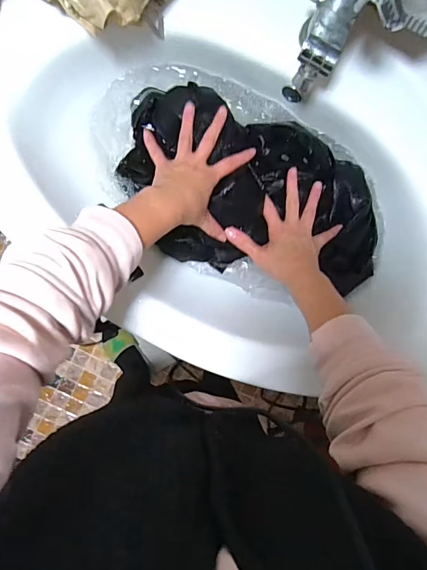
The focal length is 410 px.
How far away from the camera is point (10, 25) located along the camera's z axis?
2.019 feet

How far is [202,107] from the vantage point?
21.42 inches

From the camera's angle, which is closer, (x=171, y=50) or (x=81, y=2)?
(x=81, y=2)

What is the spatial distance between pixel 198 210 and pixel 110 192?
0.175m

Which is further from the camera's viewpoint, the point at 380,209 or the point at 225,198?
the point at 380,209

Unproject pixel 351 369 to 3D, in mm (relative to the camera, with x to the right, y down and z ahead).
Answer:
(136, 83, 407)

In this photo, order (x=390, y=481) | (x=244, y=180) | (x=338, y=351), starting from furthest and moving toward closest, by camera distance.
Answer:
(x=244, y=180), (x=338, y=351), (x=390, y=481)

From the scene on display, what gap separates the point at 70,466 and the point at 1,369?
0.074 meters

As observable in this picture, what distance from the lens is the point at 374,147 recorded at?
0.604 meters

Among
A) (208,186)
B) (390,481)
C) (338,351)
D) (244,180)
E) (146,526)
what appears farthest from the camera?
(244,180)

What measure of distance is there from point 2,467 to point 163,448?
0.428 feet

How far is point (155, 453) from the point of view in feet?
0.997

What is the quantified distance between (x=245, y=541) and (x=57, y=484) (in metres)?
0.111

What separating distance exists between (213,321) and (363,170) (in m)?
0.320

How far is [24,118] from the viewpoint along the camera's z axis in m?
0.527

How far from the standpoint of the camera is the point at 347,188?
59.2cm

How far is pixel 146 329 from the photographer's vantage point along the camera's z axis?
505 millimetres

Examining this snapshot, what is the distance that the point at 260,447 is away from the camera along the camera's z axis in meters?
0.347

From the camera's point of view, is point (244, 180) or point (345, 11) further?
point (244, 180)

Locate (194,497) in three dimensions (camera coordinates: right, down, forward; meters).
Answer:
(-0.012, 0.135, 0.262)

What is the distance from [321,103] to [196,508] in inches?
20.17

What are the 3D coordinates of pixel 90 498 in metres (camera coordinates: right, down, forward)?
(-0.067, 0.117, 0.226)

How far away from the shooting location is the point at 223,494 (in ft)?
0.888
